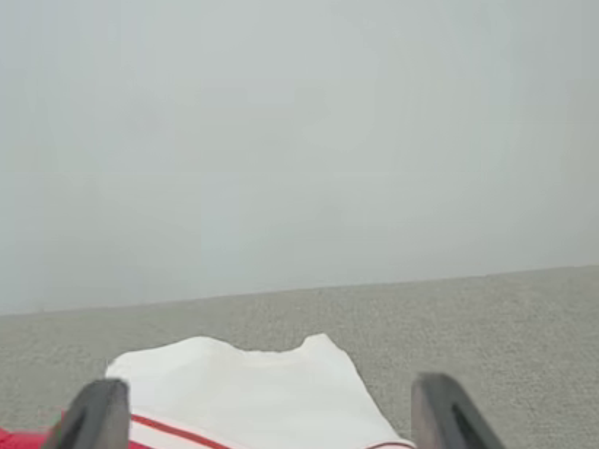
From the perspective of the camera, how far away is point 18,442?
30.6cm

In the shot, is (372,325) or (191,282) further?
(191,282)

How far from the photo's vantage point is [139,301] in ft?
2.311

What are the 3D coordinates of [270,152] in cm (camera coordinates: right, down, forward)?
(-2.6, -6.2, 66.1)

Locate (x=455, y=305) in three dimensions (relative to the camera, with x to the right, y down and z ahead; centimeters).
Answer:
(9.7, 5.0, 44.4)

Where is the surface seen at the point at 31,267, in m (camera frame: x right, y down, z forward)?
(-0.260, 0.041, 0.698)

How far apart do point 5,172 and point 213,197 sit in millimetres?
191

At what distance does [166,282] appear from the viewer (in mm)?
699

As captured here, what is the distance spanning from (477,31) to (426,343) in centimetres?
32.9

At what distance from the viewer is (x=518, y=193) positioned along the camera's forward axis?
666 millimetres

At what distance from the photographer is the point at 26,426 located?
1.138 feet

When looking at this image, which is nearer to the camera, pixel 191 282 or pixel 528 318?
pixel 528 318

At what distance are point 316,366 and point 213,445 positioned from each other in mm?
89

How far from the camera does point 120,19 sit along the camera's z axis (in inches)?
24.97

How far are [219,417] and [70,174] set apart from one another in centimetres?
40.4

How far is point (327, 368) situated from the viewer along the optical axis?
376 millimetres

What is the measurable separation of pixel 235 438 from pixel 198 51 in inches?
16.00

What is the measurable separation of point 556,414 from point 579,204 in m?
0.387

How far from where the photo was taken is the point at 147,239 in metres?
0.687

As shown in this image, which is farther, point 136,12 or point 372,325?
point 136,12

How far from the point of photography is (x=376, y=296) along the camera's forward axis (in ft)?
1.545
